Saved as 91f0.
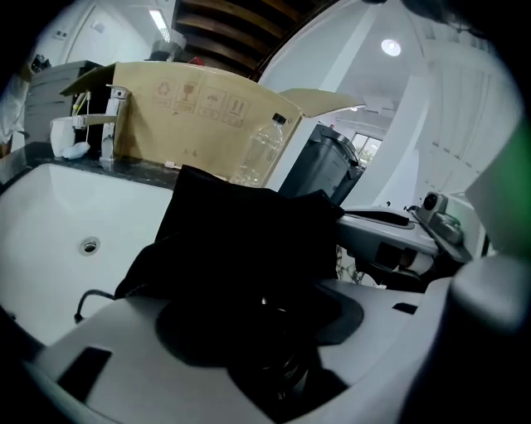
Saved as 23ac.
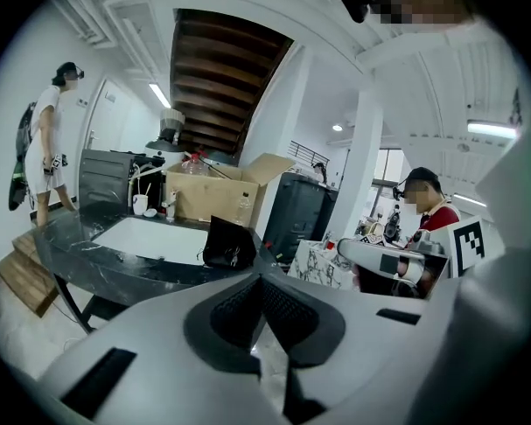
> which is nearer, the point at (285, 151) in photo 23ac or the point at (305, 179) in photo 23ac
point at (285, 151) in photo 23ac
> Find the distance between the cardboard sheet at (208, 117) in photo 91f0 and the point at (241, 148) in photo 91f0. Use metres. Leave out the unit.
0.116
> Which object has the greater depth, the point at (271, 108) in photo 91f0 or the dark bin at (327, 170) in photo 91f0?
dark bin at (327, 170) in photo 91f0
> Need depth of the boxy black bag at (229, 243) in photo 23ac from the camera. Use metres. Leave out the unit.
0.485
